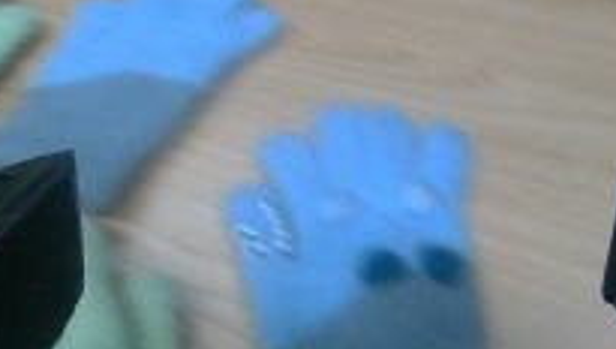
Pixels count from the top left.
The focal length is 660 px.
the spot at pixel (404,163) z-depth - 230 mm
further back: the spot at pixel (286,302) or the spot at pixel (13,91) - the spot at pixel (13,91)
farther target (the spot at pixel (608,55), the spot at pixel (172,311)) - the spot at pixel (608,55)
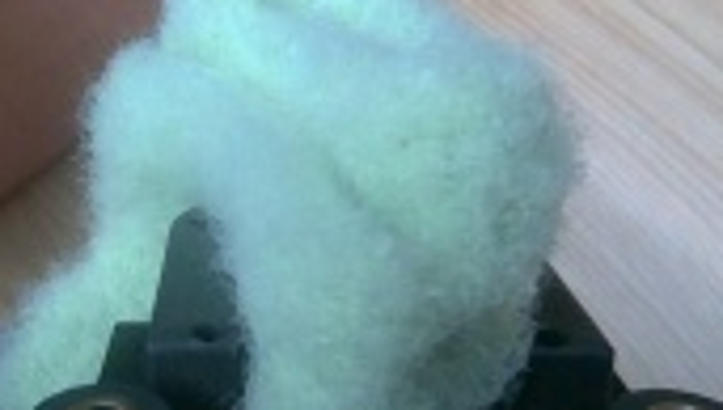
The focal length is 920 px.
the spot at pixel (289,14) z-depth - 83 mm
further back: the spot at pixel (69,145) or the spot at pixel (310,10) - the spot at pixel (69,145)
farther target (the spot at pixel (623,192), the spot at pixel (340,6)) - the spot at pixel (623,192)
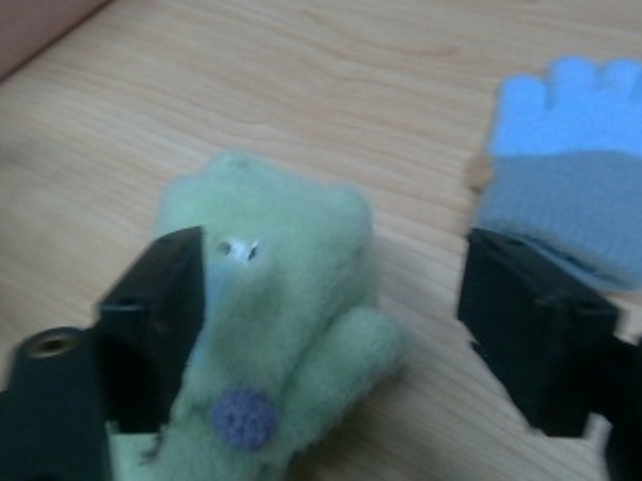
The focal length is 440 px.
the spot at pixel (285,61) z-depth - 243 mm
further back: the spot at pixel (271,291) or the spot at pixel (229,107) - the spot at pixel (229,107)
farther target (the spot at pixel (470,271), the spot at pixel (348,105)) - the spot at pixel (348,105)
